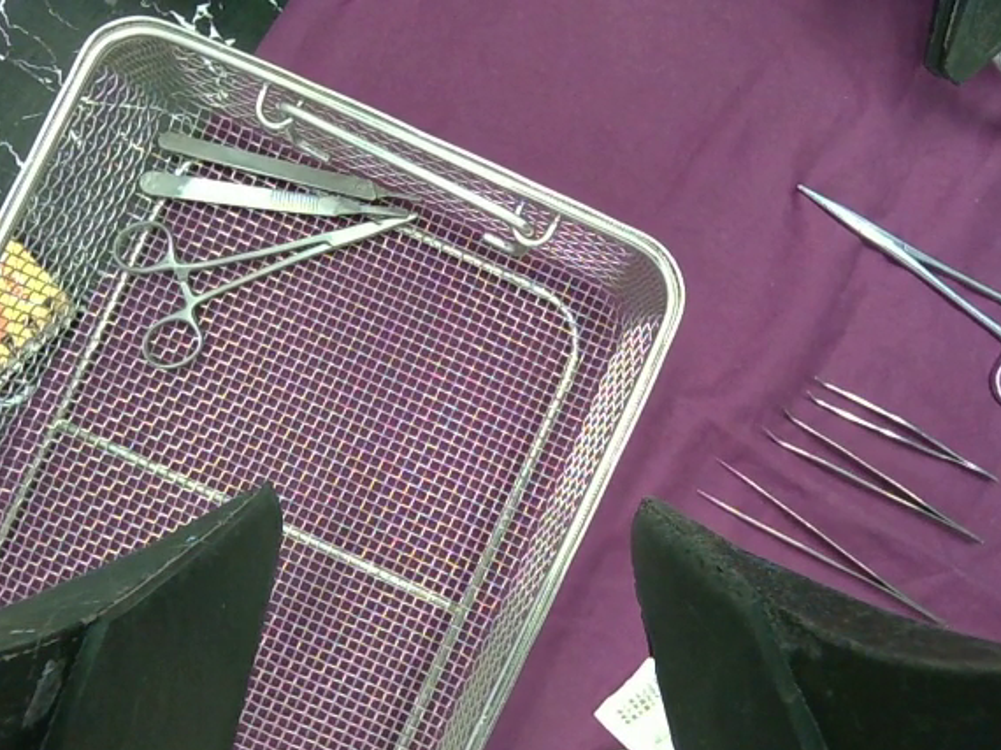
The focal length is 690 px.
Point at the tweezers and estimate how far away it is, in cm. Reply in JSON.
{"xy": [264, 165], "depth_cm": 32.1}
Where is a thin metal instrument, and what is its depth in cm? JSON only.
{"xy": [165, 185], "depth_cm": 31.8}
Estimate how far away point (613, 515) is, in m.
0.320
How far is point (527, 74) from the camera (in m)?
0.330
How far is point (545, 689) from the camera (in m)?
0.317
